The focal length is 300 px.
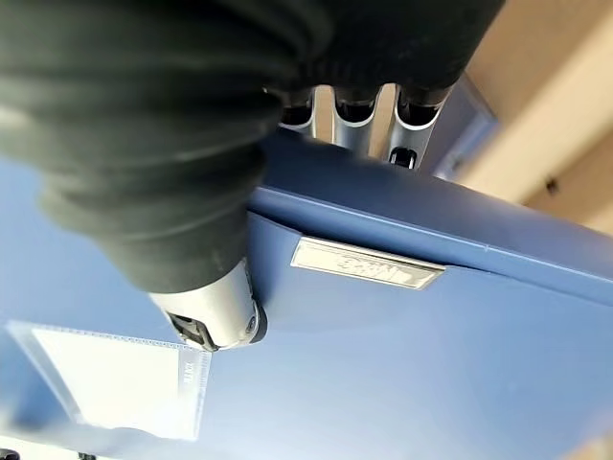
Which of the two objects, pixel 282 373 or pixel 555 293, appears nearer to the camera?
pixel 555 293

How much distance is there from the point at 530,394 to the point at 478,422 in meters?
0.033

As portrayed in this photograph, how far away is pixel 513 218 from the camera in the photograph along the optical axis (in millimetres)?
111

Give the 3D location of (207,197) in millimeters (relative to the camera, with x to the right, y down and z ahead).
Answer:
(-17, -10, 63)

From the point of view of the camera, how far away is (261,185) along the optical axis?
0.275 ft

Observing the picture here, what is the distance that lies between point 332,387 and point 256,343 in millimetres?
49

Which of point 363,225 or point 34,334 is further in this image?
point 34,334

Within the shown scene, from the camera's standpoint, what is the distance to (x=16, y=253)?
0.108m

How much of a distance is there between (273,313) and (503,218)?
3.58 inches

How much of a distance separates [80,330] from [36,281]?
26 millimetres

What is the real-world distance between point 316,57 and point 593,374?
187mm

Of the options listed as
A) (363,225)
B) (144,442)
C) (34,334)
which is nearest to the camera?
(363,225)

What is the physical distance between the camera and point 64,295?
0.114m

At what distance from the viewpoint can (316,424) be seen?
17.2 cm

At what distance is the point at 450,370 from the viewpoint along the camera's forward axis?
0.138 m

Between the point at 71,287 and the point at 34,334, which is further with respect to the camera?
the point at 34,334

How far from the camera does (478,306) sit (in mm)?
113

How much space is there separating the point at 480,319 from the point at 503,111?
42.1cm

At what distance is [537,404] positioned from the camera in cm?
15.9

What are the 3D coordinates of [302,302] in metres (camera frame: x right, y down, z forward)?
(0.004, 0.021, 0.112)

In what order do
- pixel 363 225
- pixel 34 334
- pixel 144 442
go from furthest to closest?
1. pixel 144 442
2. pixel 34 334
3. pixel 363 225

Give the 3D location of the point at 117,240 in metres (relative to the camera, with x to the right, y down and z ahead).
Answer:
(-0.036, -0.001, 0.063)

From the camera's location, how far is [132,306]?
11.7 cm
